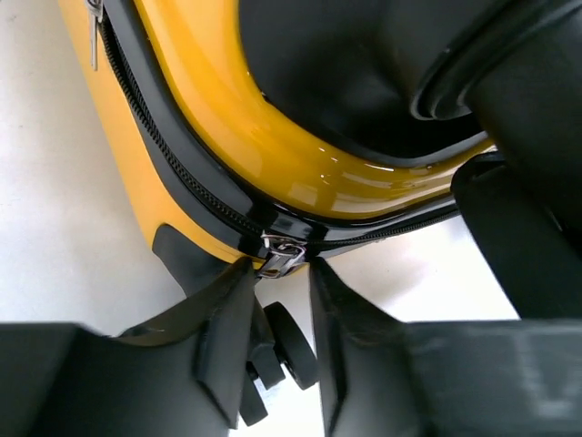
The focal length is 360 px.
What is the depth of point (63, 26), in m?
0.272
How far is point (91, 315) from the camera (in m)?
0.206
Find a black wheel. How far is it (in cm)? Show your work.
Position in the image: (291, 346)
Opposite edges: (267, 305), (313, 384)
Size in pixels = √((313 - 267)² + (384 - 305)²) = 91 px
Actual size ≈ 5.0 cm
Distance = focal length × actual size / size in pixels = 360 × 5.0 / 91 = 19.8 cm
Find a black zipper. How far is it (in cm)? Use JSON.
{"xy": [183, 174], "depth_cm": 11.8}
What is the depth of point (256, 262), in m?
0.143
